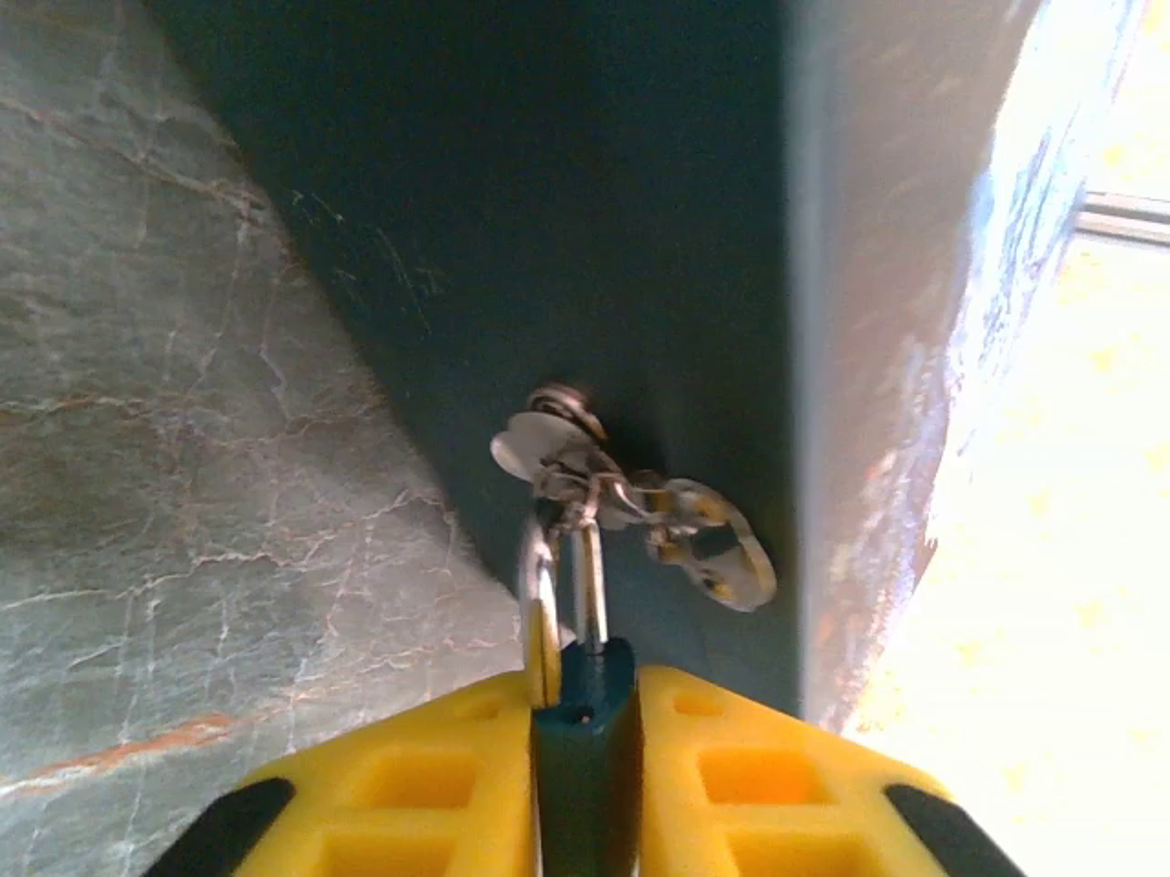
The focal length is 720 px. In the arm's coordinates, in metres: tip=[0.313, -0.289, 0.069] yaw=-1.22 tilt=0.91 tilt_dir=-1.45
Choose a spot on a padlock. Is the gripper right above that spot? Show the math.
Padlock: pixel (585, 750)
Where the gripper would land: (328, 527)
Error right in the image ≈ -0.013 m, ignoring height (the point only appears right of the landing spot because of the viewpoint)
Error up in the image ≈ 0.015 m, ignoring height (the point only appears below the landing spot because of the viewpoint)
Image right, in the arm's axes = (cos(yaw), sin(yaw)) = (cos(-1.22), sin(-1.22)) = (0.344, -0.939)
Image up, in the arm's axes = (-sin(yaw), cos(yaw)) = (0.939, 0.344)
Move = error right * image right + error up * image up = -0.013 * (0.344, -0.939) + 0.015 * (0.939, 0.344) = (0.010, 0.017) m
Goal = tip + move = (0.313, -0.289) + (0.010, 0.017) = (0.323, -0.272) m
Distance to move = sqrt(0.010^2 + 0.017^2) = 0.01972 m
Lined up (within 0.02 m)? 0.01972 < 0.02, so yes
